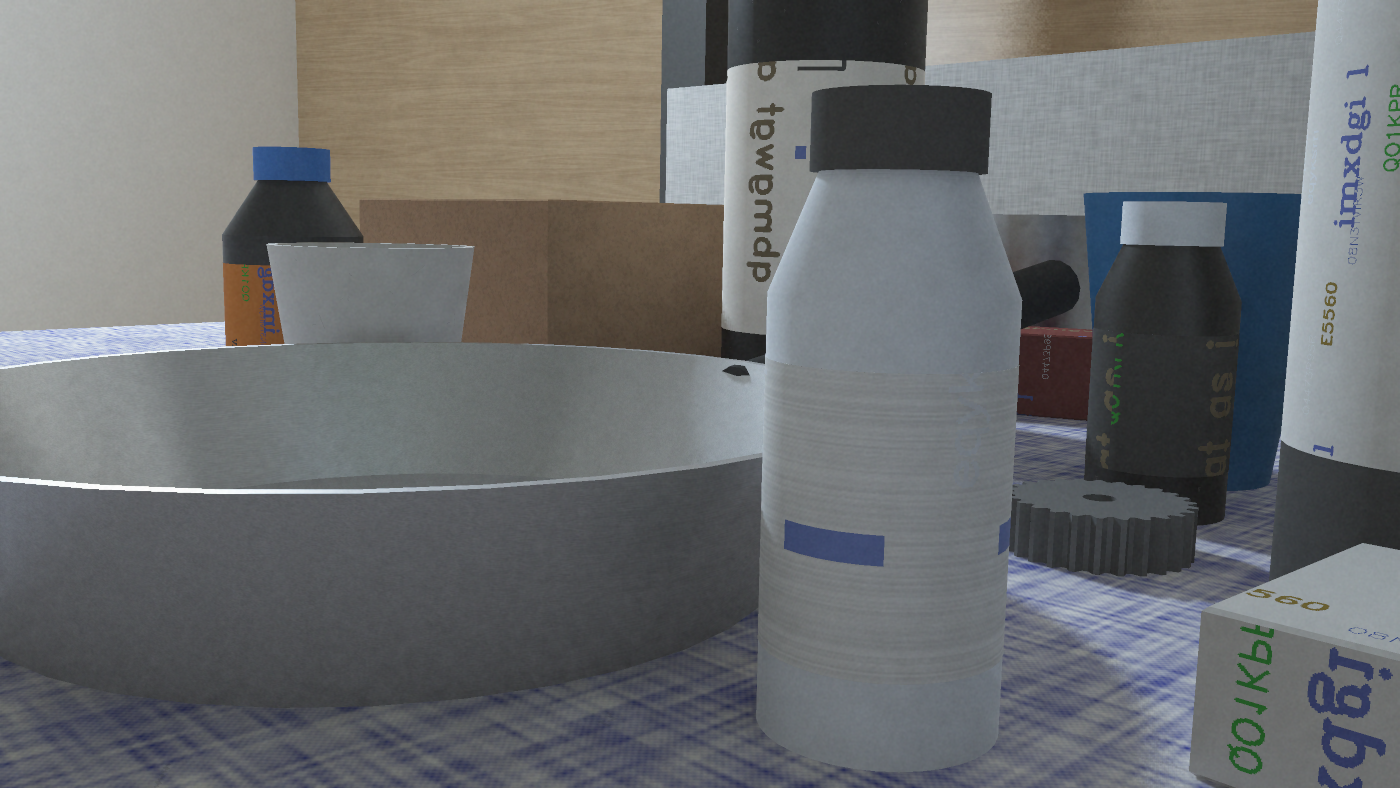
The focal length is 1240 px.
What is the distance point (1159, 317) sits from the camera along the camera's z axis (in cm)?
36.8

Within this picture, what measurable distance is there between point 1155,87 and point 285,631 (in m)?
0.878

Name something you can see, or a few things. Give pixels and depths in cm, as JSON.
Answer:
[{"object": "bottle", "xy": [1166, 356], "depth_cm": 36.8}, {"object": "pan", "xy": [384, 554], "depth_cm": 20.5}]

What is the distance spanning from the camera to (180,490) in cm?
19.6

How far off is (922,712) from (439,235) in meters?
0.490

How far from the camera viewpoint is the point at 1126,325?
374mm

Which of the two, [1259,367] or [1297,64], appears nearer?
[1259,367]

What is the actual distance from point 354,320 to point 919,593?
11.17 inches

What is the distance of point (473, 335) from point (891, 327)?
45.8 centimetres

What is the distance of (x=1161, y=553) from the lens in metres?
0.321

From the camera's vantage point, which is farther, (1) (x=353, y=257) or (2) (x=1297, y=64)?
(2) (x=1297, y=64)

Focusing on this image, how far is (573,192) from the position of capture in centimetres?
356.1

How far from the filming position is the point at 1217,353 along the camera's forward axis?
369 mm

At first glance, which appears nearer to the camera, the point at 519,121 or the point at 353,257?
the point at 353,257

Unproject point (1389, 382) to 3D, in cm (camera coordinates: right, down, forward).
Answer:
(14.3, -0.2, 25.6)

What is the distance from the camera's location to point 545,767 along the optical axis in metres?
0.202

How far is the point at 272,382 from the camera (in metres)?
0.404

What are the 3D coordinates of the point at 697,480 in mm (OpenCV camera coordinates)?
(0, 16, 223)
